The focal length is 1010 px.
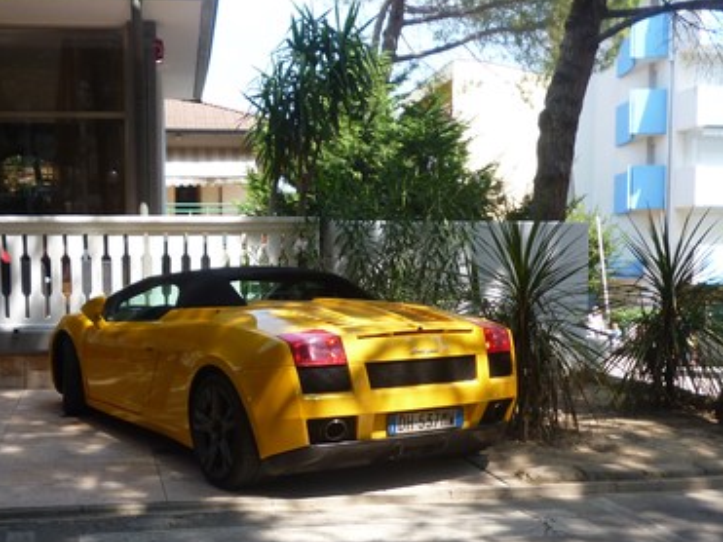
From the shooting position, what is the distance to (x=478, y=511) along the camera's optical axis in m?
5.98

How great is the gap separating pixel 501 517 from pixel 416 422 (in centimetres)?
73

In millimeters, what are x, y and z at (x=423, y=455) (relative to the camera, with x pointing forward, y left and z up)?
(6150, -376, -1118)

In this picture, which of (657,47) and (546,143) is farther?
(657,47)

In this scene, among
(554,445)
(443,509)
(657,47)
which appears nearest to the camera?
(443,509)

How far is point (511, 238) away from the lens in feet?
24.4

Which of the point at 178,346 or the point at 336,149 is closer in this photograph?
the point at 178,346

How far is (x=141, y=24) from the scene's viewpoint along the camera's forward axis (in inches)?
450

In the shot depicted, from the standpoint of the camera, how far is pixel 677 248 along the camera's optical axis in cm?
866

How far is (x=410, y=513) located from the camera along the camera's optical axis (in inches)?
231

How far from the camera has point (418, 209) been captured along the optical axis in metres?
9.21

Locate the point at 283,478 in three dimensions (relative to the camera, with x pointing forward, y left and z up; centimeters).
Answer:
(636, 49, -132)

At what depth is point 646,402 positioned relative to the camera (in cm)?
876

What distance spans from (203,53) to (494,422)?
919cm

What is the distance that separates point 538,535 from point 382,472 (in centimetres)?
141

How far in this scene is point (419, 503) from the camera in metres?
6.07

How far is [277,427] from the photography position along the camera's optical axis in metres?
5.62

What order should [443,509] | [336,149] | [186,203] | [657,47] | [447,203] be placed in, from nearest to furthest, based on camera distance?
[443,509] < [447,203] < [336,149] < [186,203] < [657,47]

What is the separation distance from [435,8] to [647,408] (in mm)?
14185

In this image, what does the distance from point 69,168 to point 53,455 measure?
258 inches

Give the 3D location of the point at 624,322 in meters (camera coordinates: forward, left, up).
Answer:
(8.72, -2.21, -0.44)

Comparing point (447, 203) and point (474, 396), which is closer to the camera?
point (474, 396)

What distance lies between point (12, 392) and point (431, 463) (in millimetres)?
4524
